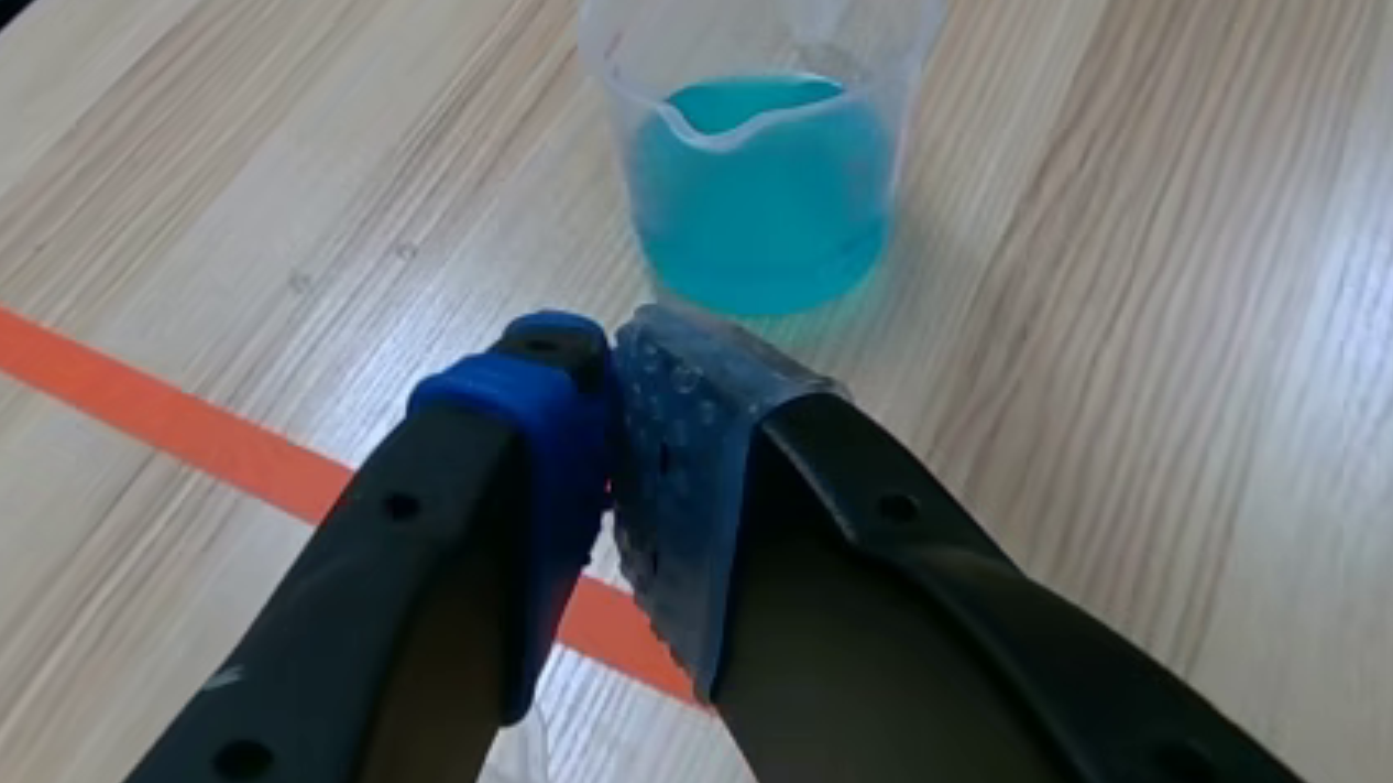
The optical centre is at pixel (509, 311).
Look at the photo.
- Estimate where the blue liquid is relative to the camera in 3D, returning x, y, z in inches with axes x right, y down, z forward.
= [2.7, -0.9, 13.4]
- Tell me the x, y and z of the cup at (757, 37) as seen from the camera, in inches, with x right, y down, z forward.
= [3.0, -3.3, 15.5]
